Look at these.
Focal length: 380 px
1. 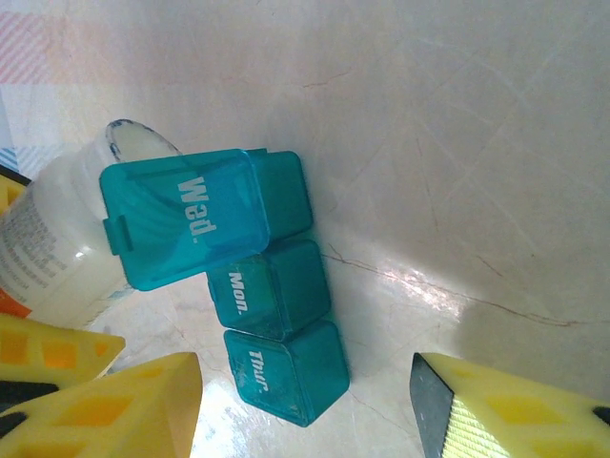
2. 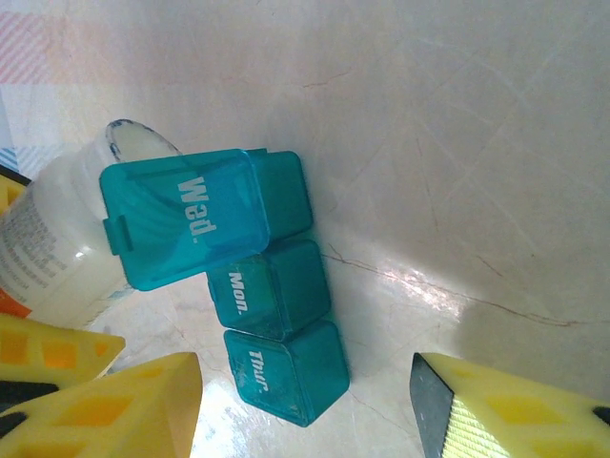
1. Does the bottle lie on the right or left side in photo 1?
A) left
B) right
A) left
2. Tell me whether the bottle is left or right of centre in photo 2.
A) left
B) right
A) left
